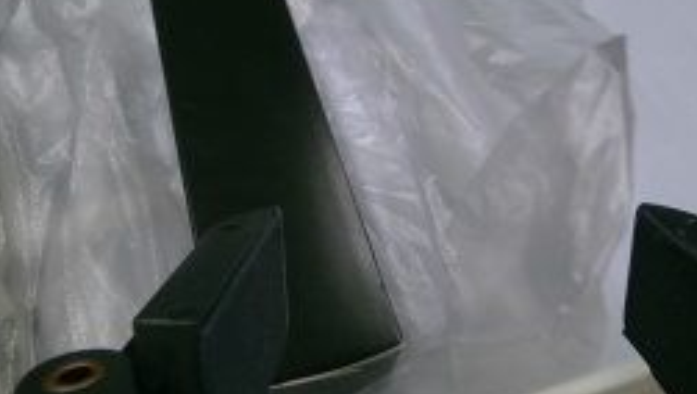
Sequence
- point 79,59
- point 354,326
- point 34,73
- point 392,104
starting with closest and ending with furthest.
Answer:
point 354,326 < point 34,73 < point 79,59 < point 392,104

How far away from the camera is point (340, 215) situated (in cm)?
18.2

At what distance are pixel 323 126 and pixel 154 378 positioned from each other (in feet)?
0.450

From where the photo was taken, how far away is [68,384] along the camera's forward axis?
0.069m

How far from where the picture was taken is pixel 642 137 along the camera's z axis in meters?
0.291

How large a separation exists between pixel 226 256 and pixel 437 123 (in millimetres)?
199

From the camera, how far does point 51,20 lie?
24.9 cm

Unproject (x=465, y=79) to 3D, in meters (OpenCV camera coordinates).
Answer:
(0.055, -0.055, 0.279)

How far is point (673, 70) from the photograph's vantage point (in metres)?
0.322

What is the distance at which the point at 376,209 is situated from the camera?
9.58 inches

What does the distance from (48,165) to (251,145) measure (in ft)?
0.241

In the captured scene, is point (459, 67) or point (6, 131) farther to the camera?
point (459, 67)

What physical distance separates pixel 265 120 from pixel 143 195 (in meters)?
0.063

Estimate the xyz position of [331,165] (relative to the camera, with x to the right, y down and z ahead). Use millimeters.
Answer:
(-5, -10, 191)

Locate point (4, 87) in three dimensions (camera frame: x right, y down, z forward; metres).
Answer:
(-0.114, -0.037, 0.213)

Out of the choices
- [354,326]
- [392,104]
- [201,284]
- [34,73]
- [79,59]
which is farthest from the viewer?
[392,104]

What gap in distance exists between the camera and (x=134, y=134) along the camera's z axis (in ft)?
0.797

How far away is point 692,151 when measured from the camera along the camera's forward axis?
0.291 metres

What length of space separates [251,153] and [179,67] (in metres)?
0.041

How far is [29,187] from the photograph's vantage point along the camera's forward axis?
210 millimetres

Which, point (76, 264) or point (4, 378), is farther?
point (76, 264)

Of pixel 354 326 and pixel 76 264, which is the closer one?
pixel 354 326

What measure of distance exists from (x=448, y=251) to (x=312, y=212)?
0.073m
